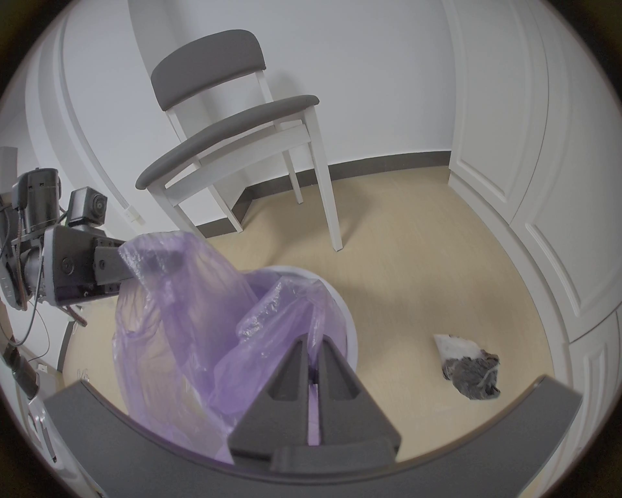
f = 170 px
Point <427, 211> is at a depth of 55.7 cm.
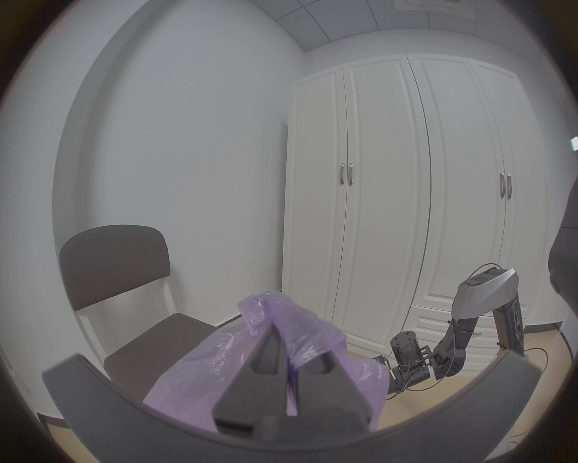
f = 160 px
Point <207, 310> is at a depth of 82.1 cm.
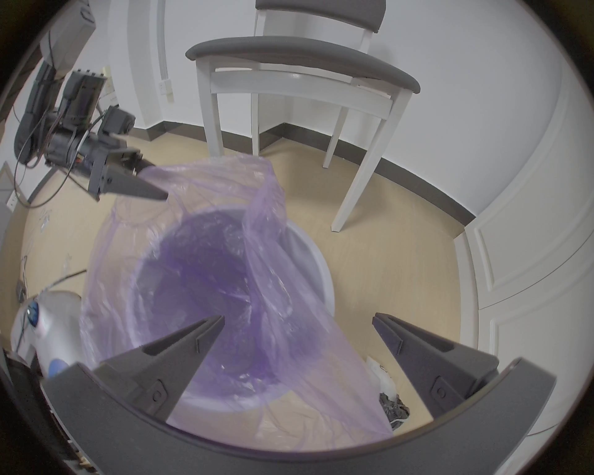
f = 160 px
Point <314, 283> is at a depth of 18.1 cm.
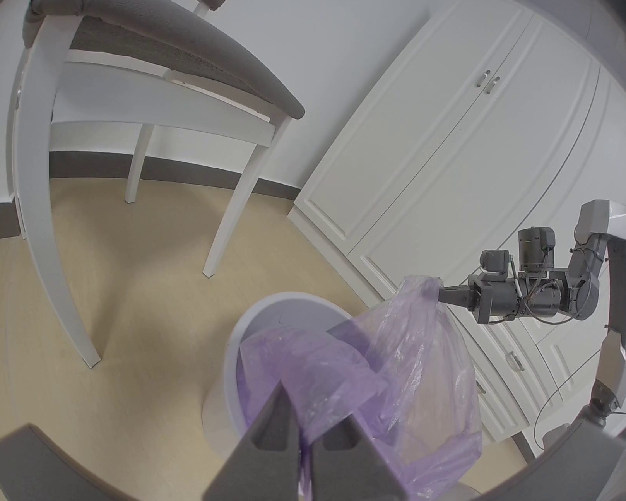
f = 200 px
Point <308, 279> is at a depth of 74.6 cm.
